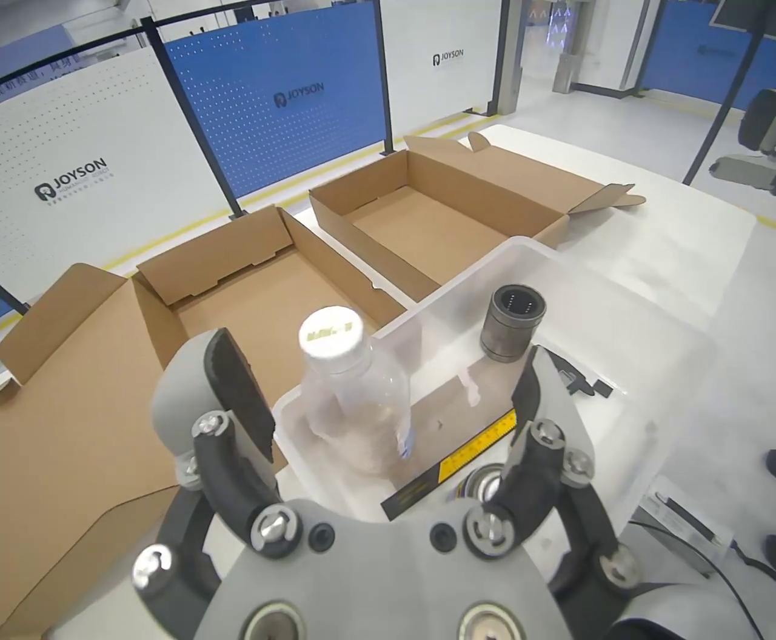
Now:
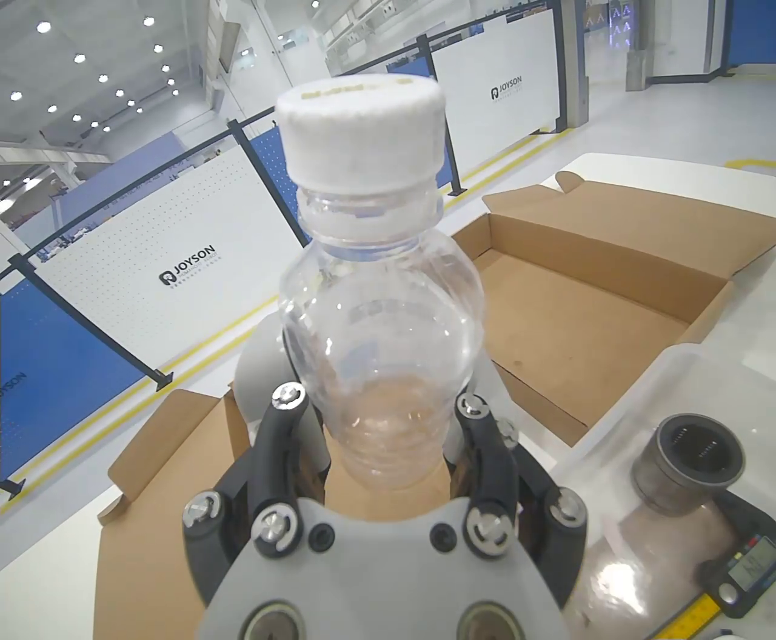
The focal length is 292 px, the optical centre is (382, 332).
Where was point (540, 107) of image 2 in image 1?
[475, 86]
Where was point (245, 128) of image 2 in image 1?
[158, 29]
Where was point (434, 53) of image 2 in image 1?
[383, 0]
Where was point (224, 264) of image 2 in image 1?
[118, 183]
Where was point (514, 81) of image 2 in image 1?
[456, 53]
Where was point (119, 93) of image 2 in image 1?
out of view
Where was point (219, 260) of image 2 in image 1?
[111, 178]
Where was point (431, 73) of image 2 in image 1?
[377, 20]
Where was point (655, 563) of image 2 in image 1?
[488, 389]
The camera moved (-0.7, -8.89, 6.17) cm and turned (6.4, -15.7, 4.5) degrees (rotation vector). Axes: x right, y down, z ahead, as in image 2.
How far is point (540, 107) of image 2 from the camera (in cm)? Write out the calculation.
In image 1: (475, 86)
Lens distortion: too large to triangulate
Depth ≈ 263.2 cm
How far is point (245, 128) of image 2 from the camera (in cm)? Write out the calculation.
In image 1: (158, 29)
Lens distortion: too large to triangulate
Depth ≈ 176.7 cm
